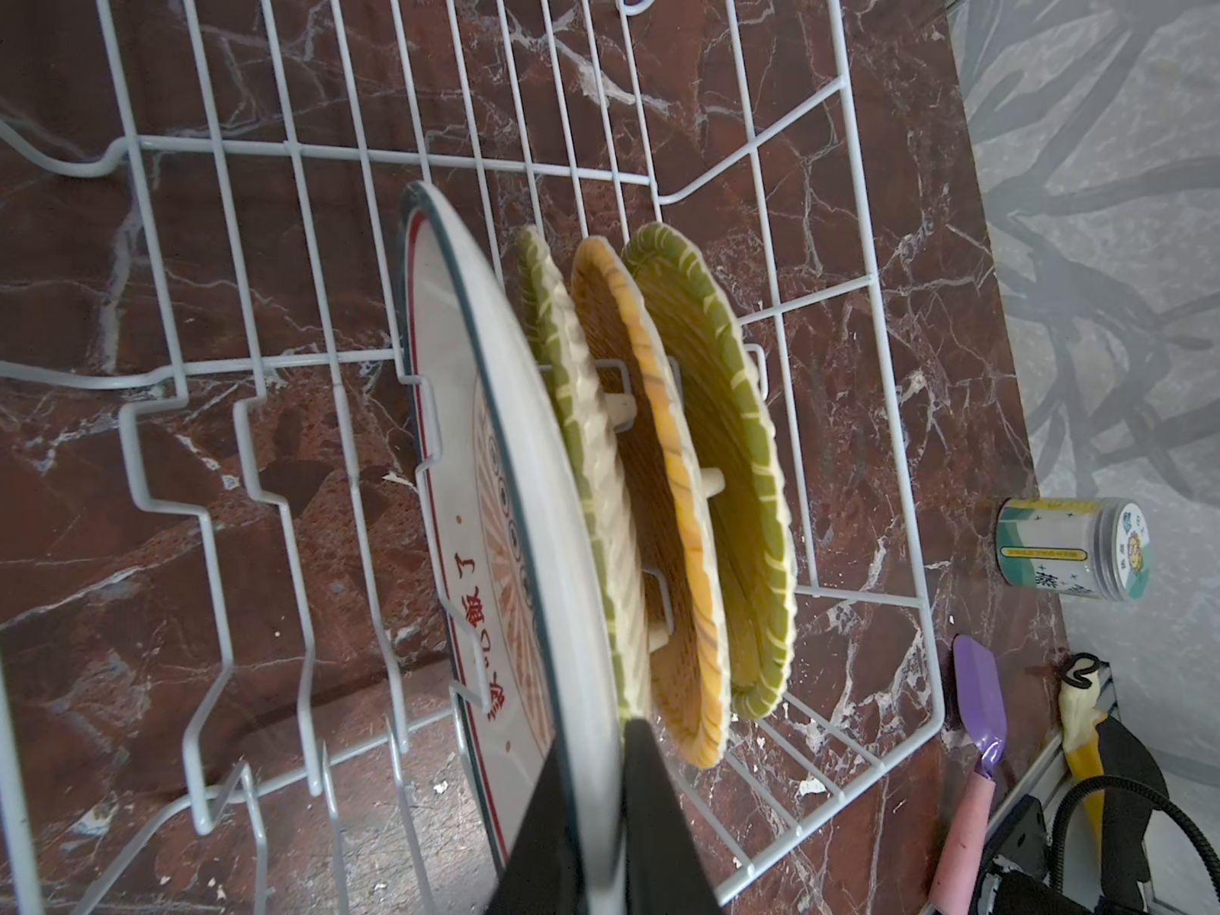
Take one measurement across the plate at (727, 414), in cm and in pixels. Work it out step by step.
Physical span ≈ 13.5 cm
Opposite edges: (669, 227), (783, 691)
Span in the image = √((783 − 669)² + (691 − 227)²) = 478 px
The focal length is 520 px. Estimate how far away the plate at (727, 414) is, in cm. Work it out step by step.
Distance = focal length × physical span ÷ span in the image = 520 × 13.5 ÷ 478 = 14.7 cm
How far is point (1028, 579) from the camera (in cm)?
48.3
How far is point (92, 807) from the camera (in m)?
0.186
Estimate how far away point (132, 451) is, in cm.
19.6
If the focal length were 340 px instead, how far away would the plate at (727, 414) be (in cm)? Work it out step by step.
Distance = focal length × physical span ÷ span in the image = 340 × 13.5 ÷ 478 = 9.6 cm
